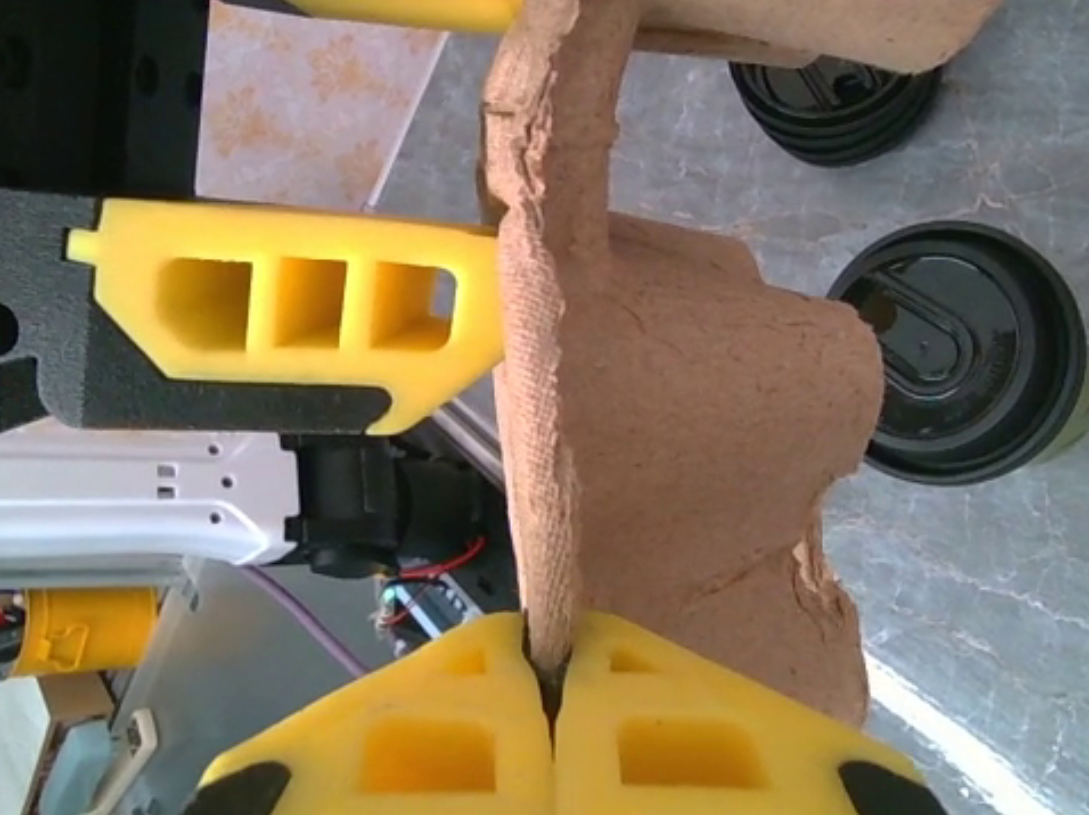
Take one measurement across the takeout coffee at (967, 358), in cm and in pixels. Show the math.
Physical span ~ 8.6 cm
Opposite edges: (934, 222), (996, 477)
Apparent span = sqrt((996 - 934)**2 + (477 - 222)**2) = 262 px
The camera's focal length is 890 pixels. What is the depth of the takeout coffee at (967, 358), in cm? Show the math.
Distance = focal length * physical span / apparent span = 890 * 8.6 / 262 = 29.2 cm
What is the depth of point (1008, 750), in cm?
35.8
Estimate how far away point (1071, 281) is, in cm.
37.5
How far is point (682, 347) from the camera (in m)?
0.10
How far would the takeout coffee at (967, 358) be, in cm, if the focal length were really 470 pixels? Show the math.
Distance = focal length * physical span / apparent span = 470 * 8.6 / 262 = 15.4 cm
